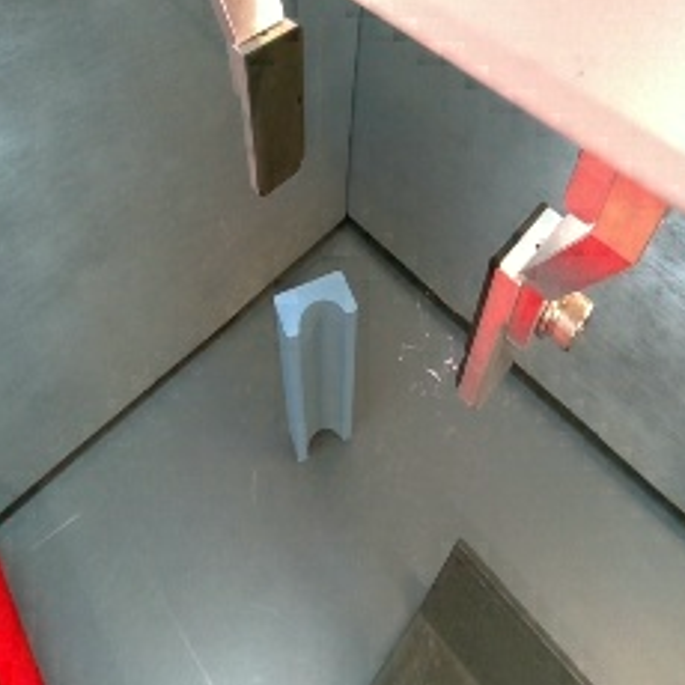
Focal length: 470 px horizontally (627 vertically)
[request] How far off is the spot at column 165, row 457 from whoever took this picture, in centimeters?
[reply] about 31.0 cm
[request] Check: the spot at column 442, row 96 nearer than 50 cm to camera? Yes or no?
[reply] yes
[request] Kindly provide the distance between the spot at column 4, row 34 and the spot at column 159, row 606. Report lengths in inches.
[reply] about 10.8 in
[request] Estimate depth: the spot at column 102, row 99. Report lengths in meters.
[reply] about 0.307 m
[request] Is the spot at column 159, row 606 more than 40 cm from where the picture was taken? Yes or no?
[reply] no
